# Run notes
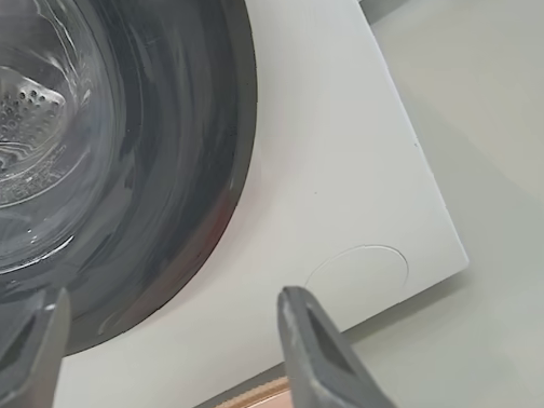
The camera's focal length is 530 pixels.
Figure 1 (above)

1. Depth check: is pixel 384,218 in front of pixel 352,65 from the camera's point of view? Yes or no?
No
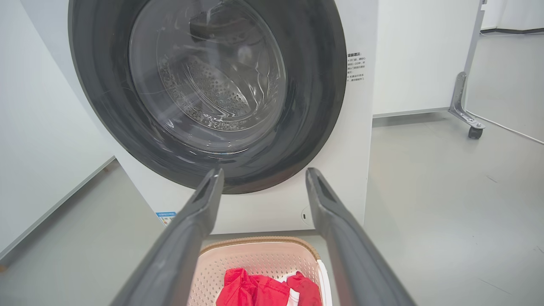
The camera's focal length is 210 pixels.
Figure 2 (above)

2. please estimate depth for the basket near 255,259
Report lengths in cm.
48.6cm
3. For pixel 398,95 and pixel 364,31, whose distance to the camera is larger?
Pixel 398,95
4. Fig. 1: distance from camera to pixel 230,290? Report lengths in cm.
52.1cm
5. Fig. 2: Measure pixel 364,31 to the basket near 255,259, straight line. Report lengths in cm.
50.5cm
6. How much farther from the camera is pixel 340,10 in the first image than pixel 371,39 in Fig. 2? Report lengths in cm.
7.5cm
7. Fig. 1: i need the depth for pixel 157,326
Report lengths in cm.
51.8cm
